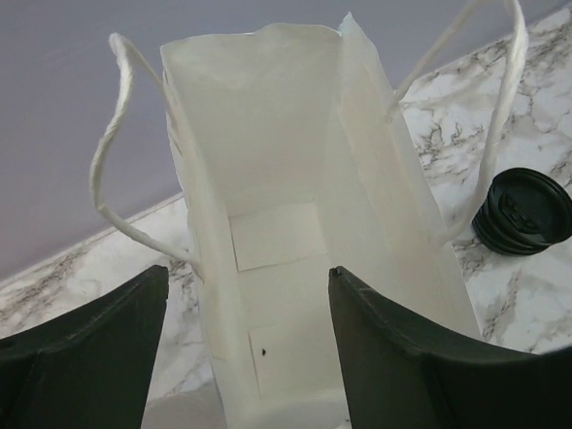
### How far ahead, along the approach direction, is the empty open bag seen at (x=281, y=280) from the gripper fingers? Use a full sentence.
In the pointing direction, the distance still to close between the jaws and the empty open bag seen at (x=281, y=280) is 153 mm.

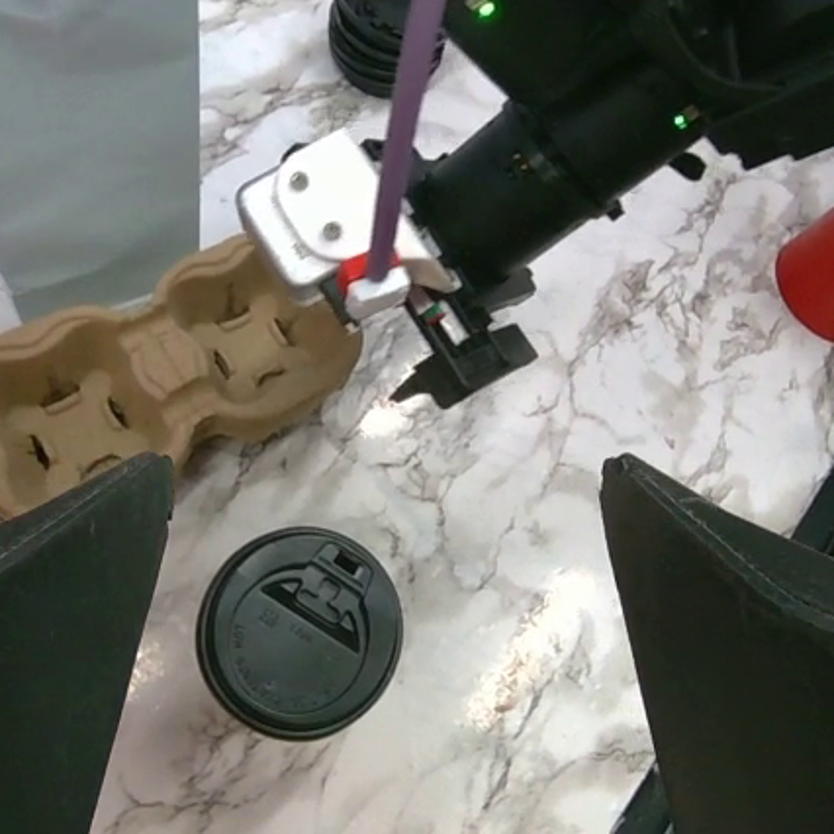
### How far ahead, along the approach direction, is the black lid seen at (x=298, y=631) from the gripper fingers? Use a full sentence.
In the pointing direction, the distance still to close between the jaws and the black lid seen at (x=298, y=631) is 45 mm.

